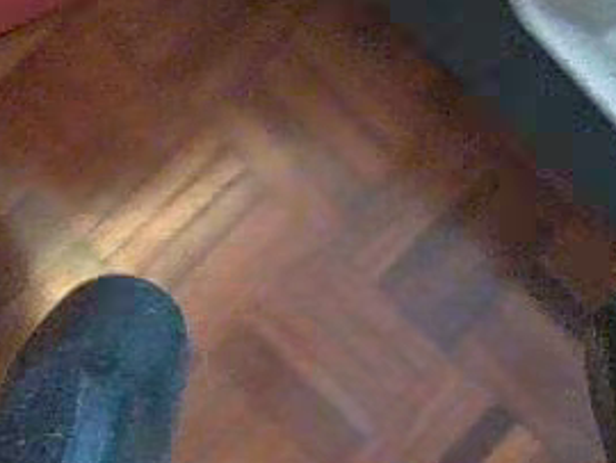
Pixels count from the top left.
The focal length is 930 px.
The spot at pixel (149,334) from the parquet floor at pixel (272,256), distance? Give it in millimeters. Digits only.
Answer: 593
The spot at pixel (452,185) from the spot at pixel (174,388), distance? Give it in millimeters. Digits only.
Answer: 611
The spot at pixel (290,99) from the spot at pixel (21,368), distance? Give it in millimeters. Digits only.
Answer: 624
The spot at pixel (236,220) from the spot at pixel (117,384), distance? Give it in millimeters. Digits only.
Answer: 609
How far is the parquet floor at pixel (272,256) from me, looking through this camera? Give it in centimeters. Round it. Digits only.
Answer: 68
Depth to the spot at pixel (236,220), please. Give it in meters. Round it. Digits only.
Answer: 0.68
